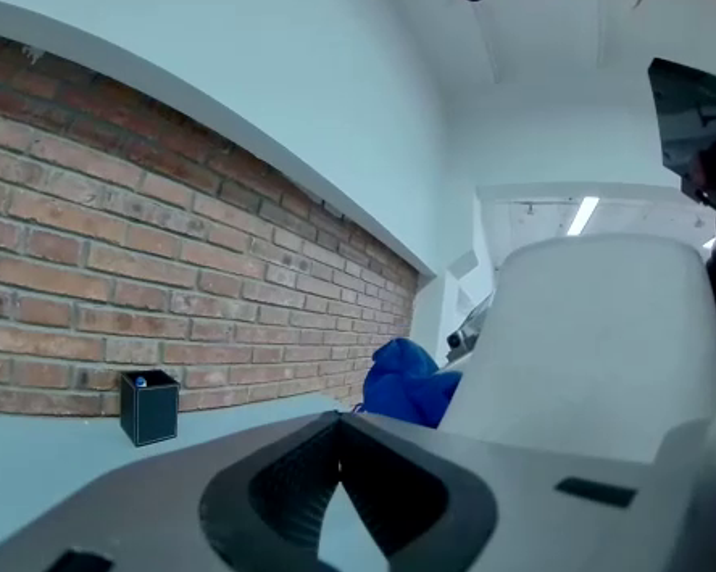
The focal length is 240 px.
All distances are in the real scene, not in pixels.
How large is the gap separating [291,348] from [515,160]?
6.474 ft

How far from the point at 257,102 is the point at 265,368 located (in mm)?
708

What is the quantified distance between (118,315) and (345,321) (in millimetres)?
788

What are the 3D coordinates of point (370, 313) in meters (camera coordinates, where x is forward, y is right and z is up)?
(1.172, 0.059, -0.133)

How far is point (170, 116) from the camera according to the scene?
396 millimetres

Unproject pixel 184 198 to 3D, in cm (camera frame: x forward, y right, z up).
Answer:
(45.9, -39.0, 20.2)

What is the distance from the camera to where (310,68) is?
1.875 feet

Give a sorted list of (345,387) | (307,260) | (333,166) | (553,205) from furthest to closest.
(553,205) → (345,387) → (307,260) → (333,166)

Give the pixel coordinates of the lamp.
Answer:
[597,342]

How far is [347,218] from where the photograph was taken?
38.72 inches

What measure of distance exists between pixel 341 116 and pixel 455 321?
1703mm

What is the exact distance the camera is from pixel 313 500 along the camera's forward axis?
79mm

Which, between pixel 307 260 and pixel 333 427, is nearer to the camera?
pixel 333 427

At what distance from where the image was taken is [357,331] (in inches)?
42.87

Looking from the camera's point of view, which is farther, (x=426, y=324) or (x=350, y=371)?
(x=426, y=324)

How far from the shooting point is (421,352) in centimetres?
24.0

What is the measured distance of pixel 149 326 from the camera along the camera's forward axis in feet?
1.340

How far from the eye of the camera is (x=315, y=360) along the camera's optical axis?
0.863 meters
